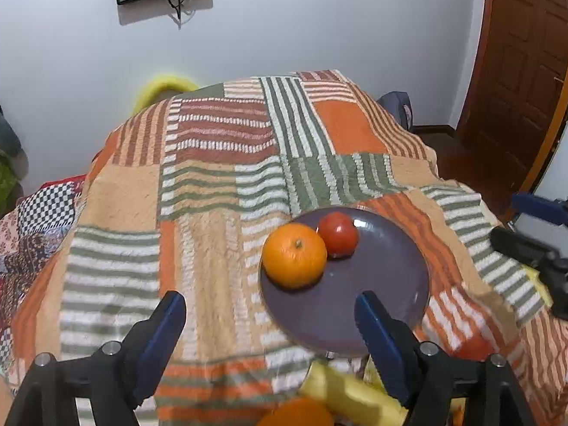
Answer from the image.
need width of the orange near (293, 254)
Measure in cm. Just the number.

6.5

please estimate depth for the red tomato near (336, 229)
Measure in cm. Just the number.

28.2

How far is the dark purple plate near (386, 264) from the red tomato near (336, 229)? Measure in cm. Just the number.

7.7

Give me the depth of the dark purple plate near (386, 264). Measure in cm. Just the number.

28.8

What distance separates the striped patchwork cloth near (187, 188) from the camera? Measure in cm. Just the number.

35.8

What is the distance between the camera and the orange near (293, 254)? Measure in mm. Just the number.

253

